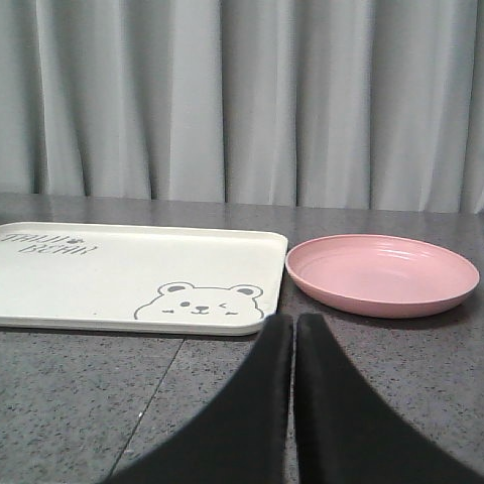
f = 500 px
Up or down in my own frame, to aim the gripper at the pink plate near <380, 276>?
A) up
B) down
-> B
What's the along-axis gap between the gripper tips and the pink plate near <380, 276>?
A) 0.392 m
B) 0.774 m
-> A
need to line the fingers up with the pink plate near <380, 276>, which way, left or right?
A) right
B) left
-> A
